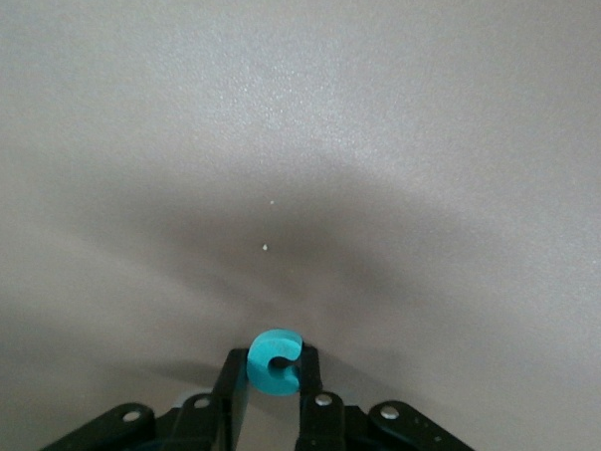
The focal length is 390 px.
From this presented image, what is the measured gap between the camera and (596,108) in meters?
0.146

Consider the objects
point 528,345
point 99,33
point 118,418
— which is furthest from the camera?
point 528,345

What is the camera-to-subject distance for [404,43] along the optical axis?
0.141 meters

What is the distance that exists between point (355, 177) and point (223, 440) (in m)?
0.101

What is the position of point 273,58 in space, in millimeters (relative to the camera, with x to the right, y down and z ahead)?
(-10, -61, 141)

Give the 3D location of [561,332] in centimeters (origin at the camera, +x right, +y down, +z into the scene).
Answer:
(10.8, 4.4, 15.9)

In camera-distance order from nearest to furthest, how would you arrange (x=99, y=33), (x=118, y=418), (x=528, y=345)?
(x=118, y=418) → (x=99, y=33) → (x=528, y=345)

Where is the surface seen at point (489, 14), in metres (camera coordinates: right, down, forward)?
(0.069, -0.077, 0.141)

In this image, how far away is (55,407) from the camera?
6.26 inches

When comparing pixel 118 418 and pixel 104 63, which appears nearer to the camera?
pixel 118 418

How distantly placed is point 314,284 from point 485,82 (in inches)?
3.95

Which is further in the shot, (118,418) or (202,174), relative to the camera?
(202,174)

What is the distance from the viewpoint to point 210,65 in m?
0.141

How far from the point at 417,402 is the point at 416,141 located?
0.108m

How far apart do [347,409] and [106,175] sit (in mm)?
120

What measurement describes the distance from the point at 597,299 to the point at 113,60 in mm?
211

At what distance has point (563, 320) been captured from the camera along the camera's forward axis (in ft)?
0.518

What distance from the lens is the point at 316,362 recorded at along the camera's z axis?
146 millimetres

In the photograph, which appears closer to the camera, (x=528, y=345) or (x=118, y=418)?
(x=118, y=418)

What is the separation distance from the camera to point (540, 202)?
0.151m

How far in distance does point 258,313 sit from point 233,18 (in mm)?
112

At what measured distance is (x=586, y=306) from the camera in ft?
0.516

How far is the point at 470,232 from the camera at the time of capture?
0.152 m
